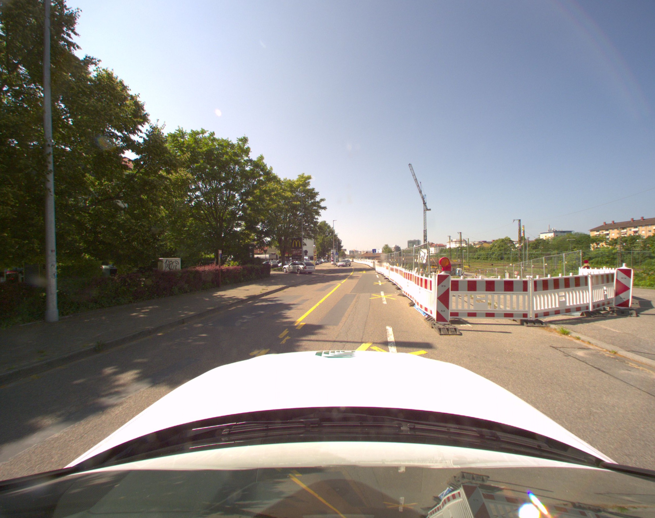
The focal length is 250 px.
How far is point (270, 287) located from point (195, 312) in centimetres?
686

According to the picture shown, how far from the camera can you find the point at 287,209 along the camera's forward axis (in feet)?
106

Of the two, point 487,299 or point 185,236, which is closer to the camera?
point 487,299

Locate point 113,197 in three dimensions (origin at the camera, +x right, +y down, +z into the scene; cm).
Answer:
(-807, -217, 906)

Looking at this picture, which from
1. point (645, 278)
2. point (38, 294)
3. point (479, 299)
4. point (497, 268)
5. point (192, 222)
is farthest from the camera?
point (497, 268)

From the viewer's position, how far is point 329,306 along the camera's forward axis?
816 cm

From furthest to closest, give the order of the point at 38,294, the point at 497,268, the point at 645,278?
the point at 497,268 → the point at 645,278 → the point at 38,294

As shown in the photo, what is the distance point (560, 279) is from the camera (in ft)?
19.6

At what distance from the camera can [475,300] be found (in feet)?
29.0

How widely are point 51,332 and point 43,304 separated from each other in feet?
5.59

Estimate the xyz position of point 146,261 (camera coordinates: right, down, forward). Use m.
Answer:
(-7.42, 0.17, 9.81)

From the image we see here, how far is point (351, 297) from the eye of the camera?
9.72 m

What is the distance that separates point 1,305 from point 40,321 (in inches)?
30.6

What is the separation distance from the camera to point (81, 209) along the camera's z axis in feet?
23.5

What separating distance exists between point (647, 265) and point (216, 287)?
25.6 m

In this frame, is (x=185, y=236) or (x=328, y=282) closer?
(x=328, y=282)

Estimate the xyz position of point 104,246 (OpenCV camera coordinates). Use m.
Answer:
(-8.22, -0.39, 8.85)

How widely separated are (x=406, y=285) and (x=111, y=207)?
1215cm

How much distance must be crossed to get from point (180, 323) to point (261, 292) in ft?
16.9

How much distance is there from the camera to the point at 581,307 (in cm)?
620

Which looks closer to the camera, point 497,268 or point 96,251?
point 96,251

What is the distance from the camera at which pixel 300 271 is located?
26776 mm

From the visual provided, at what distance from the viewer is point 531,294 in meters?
9.77
